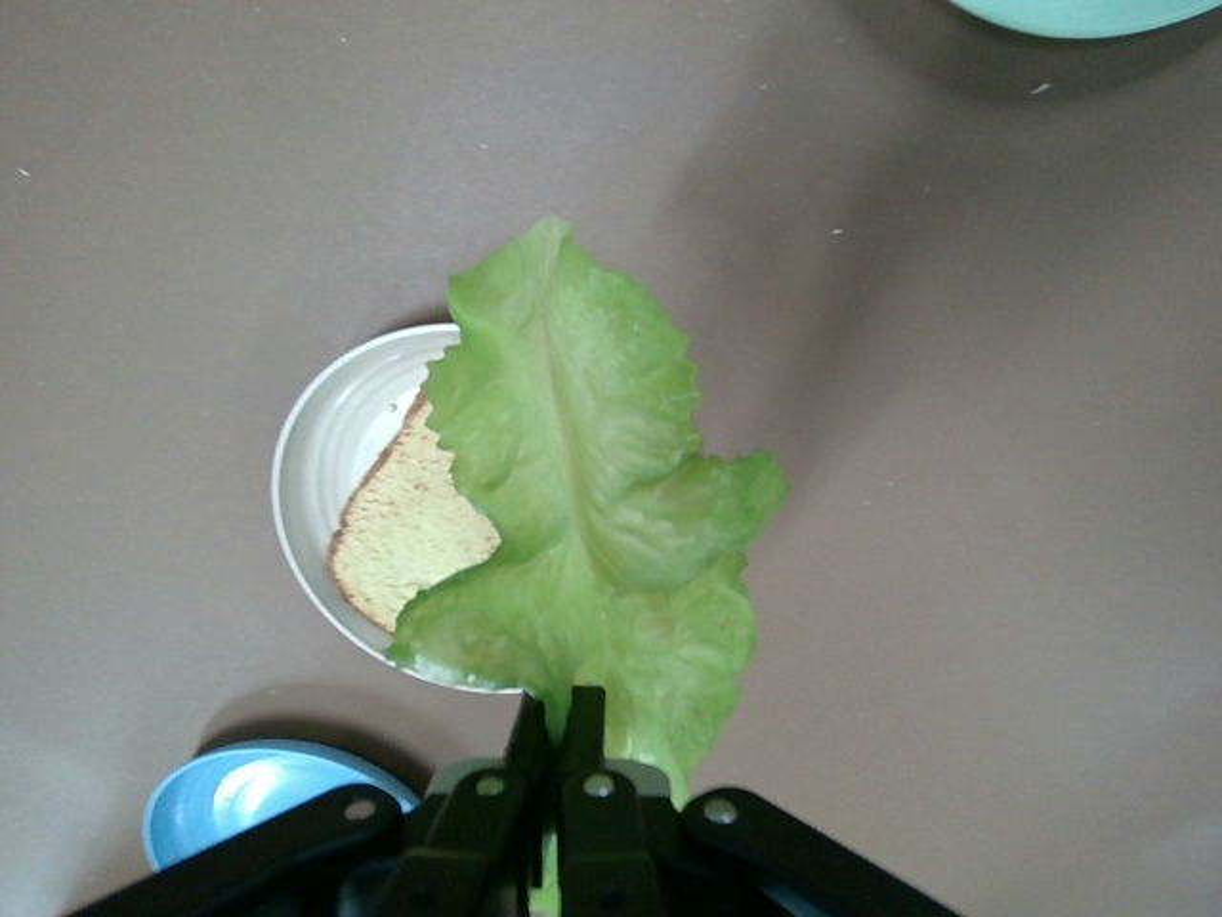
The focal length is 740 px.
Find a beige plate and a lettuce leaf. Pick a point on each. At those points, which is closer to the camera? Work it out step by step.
Beige plate: at (308, 459), depth ≈ 35.4 cm
Lettuce leaf: at (575, 516), depth ≈ 14.7 cm
Compare the depths: 14.7 < 35.4
Closer: lettuce leaf
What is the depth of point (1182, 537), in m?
0.352
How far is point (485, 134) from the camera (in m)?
0.306
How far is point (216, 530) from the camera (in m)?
0.398
